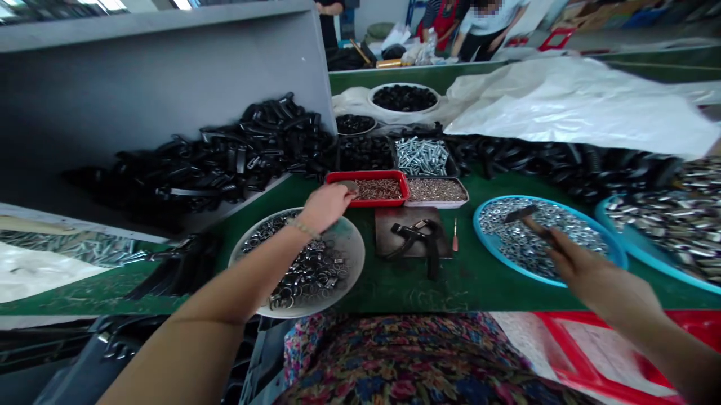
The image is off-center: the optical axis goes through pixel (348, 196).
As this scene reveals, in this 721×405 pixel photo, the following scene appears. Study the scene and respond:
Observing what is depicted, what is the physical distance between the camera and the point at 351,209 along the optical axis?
0.458 m

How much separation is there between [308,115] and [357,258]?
0.587m

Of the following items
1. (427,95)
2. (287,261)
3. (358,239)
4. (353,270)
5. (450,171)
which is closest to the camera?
(287,261)

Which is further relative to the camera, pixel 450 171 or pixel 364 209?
pixel 450 171

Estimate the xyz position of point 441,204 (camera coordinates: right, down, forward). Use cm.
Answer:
(22.7, 2.5, 42.0)

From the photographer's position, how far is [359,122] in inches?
25.79

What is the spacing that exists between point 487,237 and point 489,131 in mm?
348

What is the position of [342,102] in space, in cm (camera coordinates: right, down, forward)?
(-2.4, -50.4, 68.8)

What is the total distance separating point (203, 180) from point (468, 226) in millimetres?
678

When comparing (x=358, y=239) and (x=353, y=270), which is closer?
(x=353, y=270)

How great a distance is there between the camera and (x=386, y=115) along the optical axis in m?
0.664

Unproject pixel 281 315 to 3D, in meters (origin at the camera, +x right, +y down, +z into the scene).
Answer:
(-0.117, 0.273, 0.300)

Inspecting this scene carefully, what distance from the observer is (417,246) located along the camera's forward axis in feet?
1.207

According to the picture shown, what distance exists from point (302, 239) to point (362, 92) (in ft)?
2.713

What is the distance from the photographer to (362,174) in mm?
459

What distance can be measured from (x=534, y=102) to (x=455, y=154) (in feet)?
0.628

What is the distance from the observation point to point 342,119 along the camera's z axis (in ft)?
2.237

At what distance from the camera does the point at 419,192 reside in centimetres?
44.8

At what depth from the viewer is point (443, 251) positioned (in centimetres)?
35.0

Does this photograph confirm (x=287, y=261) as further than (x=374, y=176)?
No

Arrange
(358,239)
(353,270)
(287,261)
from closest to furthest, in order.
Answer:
(287,261) → (353,270) → (358,239)

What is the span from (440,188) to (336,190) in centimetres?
31.3

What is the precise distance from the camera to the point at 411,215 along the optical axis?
0.424 meters
